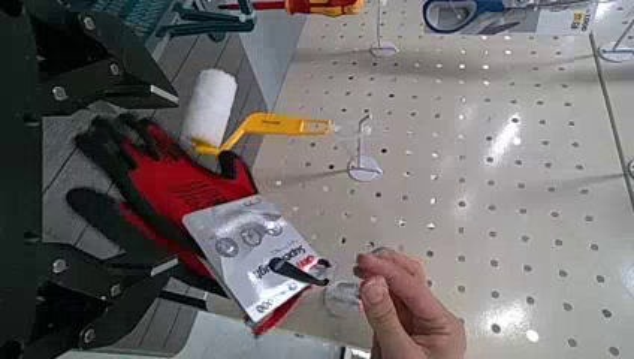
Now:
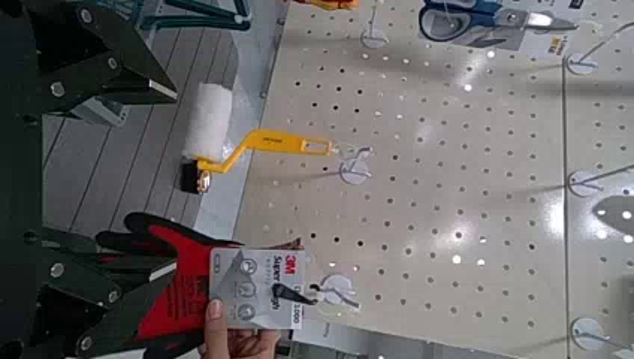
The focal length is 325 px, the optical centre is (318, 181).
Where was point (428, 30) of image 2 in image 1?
[434, 24]
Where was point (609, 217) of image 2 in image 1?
out of view
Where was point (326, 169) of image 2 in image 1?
[333, 167]
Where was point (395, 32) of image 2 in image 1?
[405, 42]
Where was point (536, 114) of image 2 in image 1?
[570, 102]
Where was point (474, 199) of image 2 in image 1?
[508, 193]
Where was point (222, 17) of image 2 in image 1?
[228, 21]
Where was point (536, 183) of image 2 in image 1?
[585, 172]
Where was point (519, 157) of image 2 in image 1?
[558, 147]
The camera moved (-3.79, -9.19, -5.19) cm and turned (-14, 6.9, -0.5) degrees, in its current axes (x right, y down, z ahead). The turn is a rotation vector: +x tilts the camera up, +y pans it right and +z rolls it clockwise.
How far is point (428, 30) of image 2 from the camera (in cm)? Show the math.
In image 1: (434, 24)
Lens distortion: small
Without the rotation = (434, 24) rotated by (14, -6.9, 0.5) degrees = (408, -79)
Disparity in y = -79 − 30 = -109 px
Pixels from centre = -79 − 181 = -260 px
Depth = (focal length × move down − pixels from centre × move ahead) ÷ disparity = (325 × (-9.19) − (-260) × (-5.19)) ÷ (-109) = (-2986.75 − 1349.4) ÷ (-109) = -4336.15 ÷ (-109) = 39.8 cm
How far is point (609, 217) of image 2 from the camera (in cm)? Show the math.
In image 1: out of view, so can't triangulate
Depth ≈ 38.7 cm
